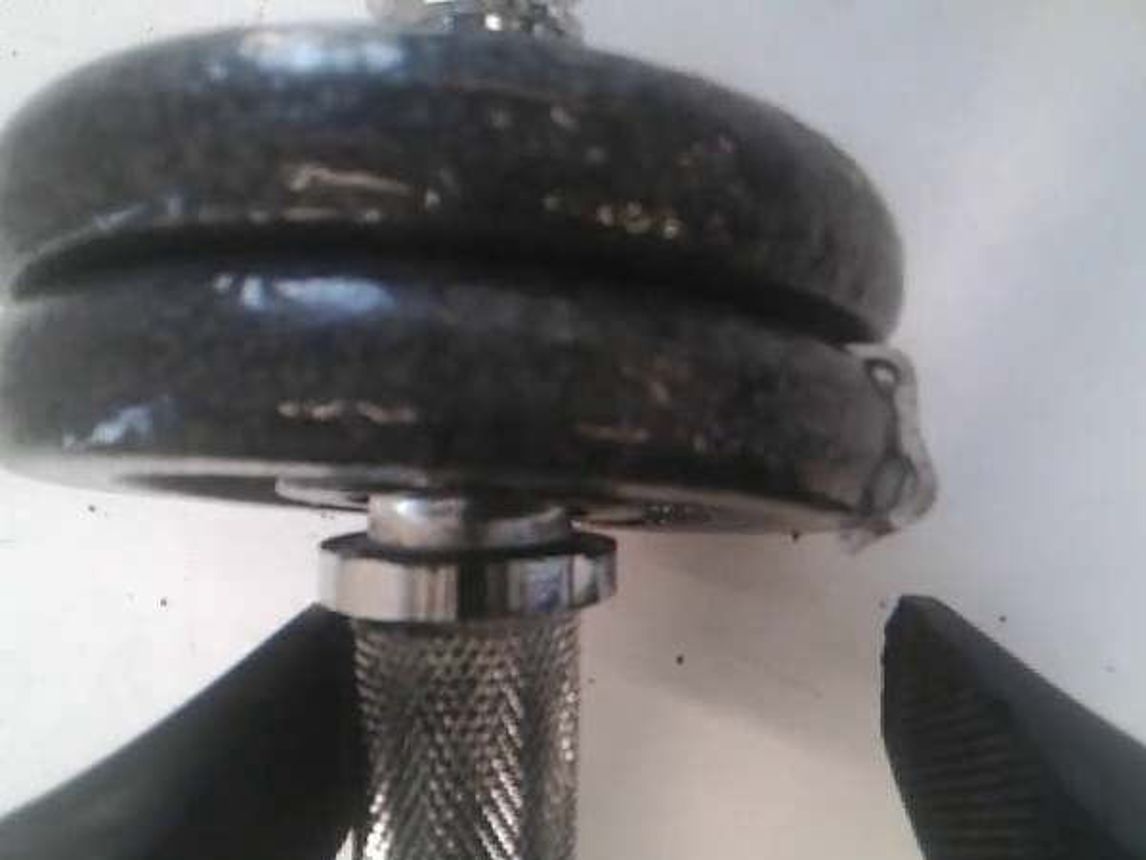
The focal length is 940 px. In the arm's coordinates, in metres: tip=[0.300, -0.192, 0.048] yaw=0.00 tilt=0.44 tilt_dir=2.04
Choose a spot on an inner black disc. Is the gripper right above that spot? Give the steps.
Inner black disc: pixel (440, 373)
Where the gripper would land: (620, 666)
Offset right in the picture ≈ 0.001 m
Offset up in the picture ≈ 0.033 m
Picture right, in the arm's axes = (cos(yaw), sin(yaw)) = (cos(0.00), sin(0.00)) = (1.000, 0.000)
Picture up, in the arm's axes = (-sin(yaw), cos(yaw)) = (0.000, 1.000)
Move = offset right × picture right + offset up × picture up = 0.001 × (1.000, 0.000) + 0.033 × (0.000, 1.000) = (0.001, 0.033) m
Target = tip + move = (0.300, -0.192) + (0.001, 0.033) = (0.301, -0.159) m
Length of the move = √(0.001² + 0.033²) = 0.033 m
Lined up (within 0.02 m)? 0.033 ≥ 0.02, so no
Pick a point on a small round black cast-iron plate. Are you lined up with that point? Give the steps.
Small round black cast-iron plate: pixel (461, 174)
Where the gripper would land: (620, 666)
Offset right in the picture ≈ 0.002 m
Offset up in the picture ≈ 0.045 m
Picture right, in the arm's axes = (cos(yaw), sin(yaw)) = (cos(0.00), sin(0.00)) = (1.000, 0.000)
Picture up, in the arm's axes = (-sin(yaw), cos(yaw)) = (0.000, 1.000)
Move = offset right × picture right + offset up × picture up = 0.002 × (1.000, 0.000) + 0.045 × (0.000, 1.000) = (0.002, 0.045) m
Target = tip + move = (0.300, -0.192) + (0.002, 0.045) = (0.302, -0.147) m
Length of the move = √(0.002² + 0.045²) = 0.045 m
Lined up (within 0.02 m)? 0.045 ≥ 0.02, so no
